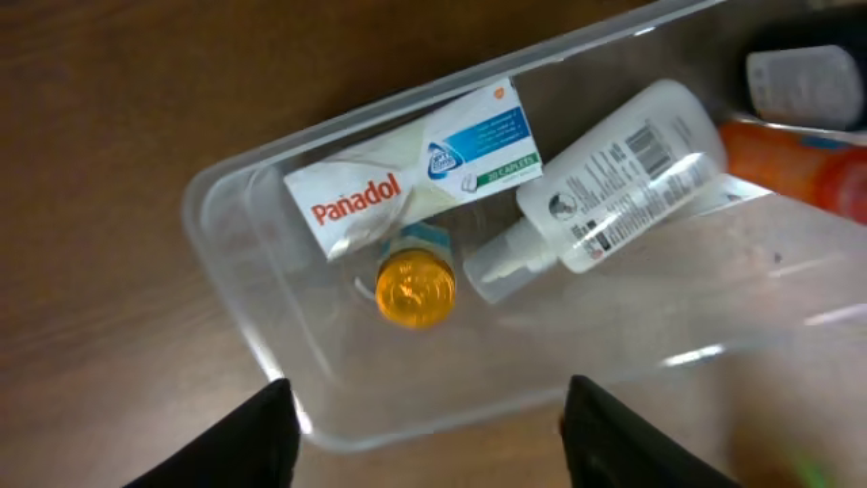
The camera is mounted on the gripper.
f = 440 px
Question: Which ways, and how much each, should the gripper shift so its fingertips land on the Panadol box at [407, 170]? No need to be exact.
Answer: I'd say 12 millimeters left, 13 millimeters up and 131 millimeters forward.

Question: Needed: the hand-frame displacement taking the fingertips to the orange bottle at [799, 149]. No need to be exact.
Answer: 158 millimeters right, 27 millimeters up and 116 millimeters forward in the gripper frame.

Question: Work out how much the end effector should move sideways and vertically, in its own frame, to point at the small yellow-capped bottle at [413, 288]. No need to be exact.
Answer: The in-plane displacement from the gripper axis to the small yellow-capped bottle at [413, 288] amounts to 9 millimeters left and 39 millimeters down.

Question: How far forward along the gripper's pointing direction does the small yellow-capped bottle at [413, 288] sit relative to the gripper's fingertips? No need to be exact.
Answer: Around 110 millimeters to go.

